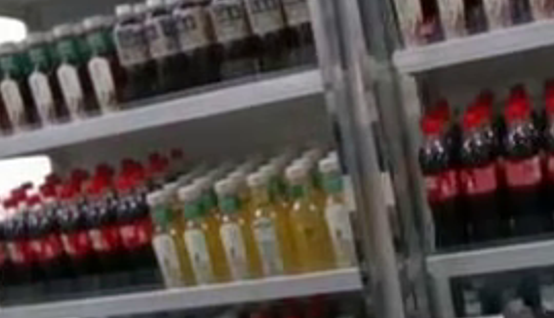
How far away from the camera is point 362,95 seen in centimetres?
109.8

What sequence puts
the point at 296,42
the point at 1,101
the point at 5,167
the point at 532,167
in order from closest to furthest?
the point at 532,167 → the point at 296,42 → the point at 1,101 → the point at 5,167

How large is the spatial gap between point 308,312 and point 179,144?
1.791ft

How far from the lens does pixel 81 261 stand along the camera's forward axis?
56.75 inches

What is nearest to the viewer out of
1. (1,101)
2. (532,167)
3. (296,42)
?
(532,167)

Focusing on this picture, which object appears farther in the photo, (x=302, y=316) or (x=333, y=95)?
(x=302, y=316)

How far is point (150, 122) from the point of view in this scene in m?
1.340

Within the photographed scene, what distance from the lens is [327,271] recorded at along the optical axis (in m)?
1.230

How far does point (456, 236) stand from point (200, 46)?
599 mm

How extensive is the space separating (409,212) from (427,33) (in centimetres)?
31.3

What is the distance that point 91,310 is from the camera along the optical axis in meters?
1.428

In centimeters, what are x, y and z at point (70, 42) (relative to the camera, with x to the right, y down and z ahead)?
(-40.7, -23.3, 142.1)

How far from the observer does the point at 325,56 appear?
109.0cm

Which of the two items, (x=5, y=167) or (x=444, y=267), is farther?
(x=5, y=167)

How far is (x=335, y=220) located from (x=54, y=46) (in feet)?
2.243

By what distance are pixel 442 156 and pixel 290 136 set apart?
511 mm

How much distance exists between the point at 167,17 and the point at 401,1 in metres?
0.453

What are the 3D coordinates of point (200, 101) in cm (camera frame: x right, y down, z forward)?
(-13.7, -10.5, 127.9)

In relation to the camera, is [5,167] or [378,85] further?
[5,167]

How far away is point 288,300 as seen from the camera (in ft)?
4.646

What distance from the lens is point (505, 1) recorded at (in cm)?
110.3

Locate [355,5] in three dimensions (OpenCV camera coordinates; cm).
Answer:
(12.7, -24.3, 107.7)

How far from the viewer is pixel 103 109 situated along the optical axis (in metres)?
1.408
